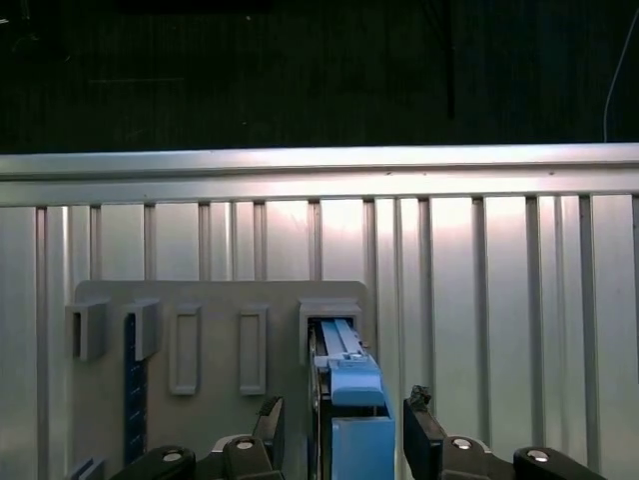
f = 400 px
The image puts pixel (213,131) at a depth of 108.5 centimeters.
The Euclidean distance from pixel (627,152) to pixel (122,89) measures 116.3 centimeters.
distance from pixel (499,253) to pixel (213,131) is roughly 95.8 centimeters
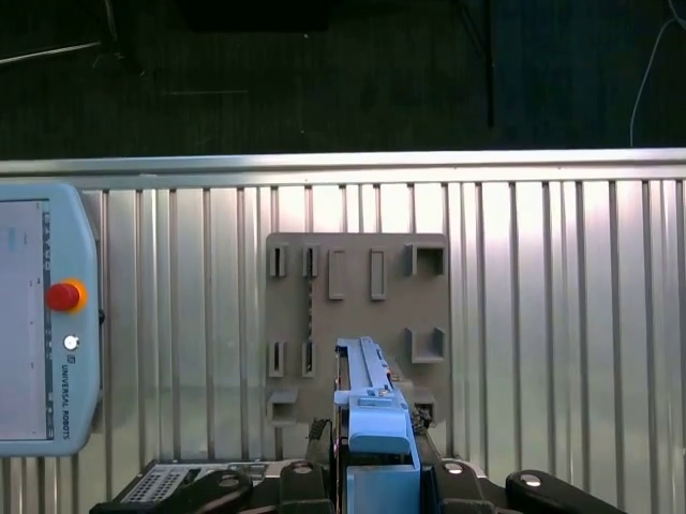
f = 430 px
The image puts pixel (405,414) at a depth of 14.3 centimeters.
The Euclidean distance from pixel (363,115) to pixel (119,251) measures 98.6 centimeters.
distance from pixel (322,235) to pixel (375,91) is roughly 97.2 centimeters
